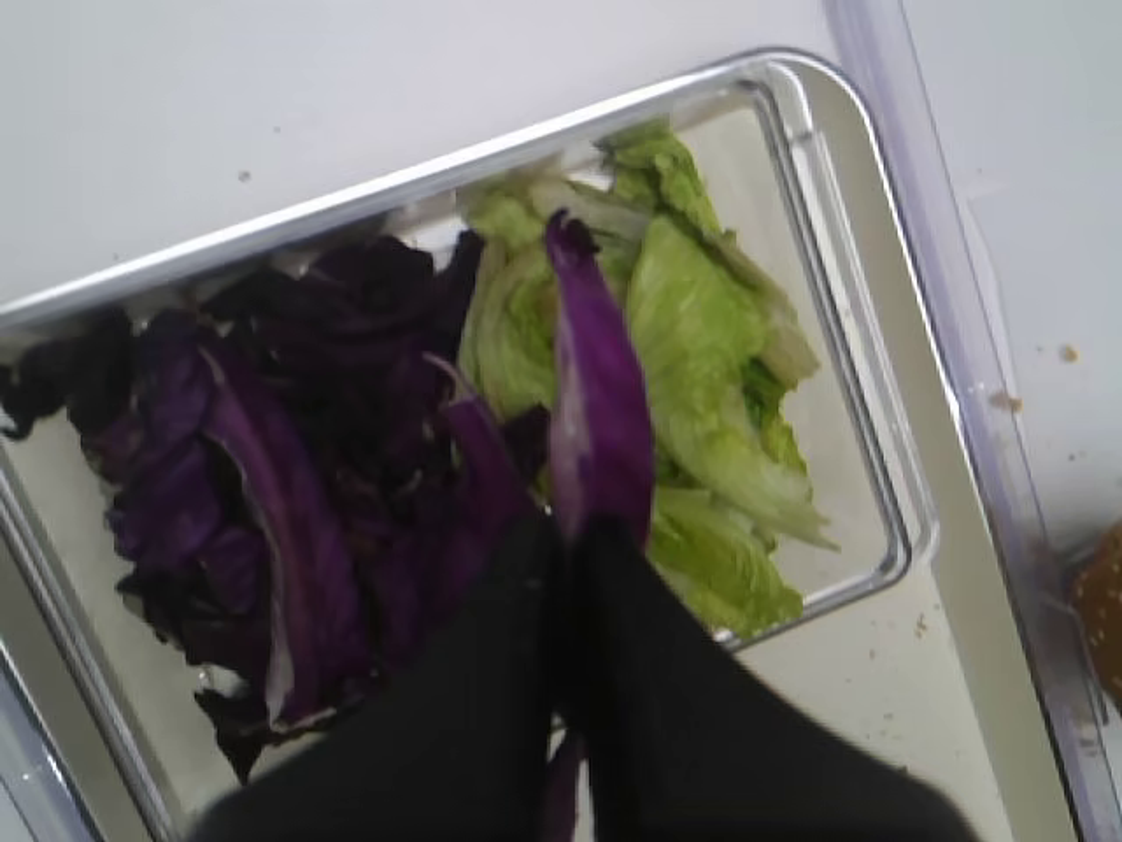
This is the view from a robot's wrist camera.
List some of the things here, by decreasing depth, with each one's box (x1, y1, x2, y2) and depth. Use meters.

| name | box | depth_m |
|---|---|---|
| clear plastic tray | [0, 53, 938, 838] | 0.248 |
| green lettuce leaf | [742, 360, 806, 475] | 0.229 |
| green lettuce leaf | [465, 177, 545, 253] | 0.228 |
| green lettuce leaf | [468, 244, 556, 421] | 0.223 |
| green lettuce leaf | [647, 486, 803, 639] | 0.216 |
| green lettuce leaf | [626, 216, 831, 546] | 0.212 |

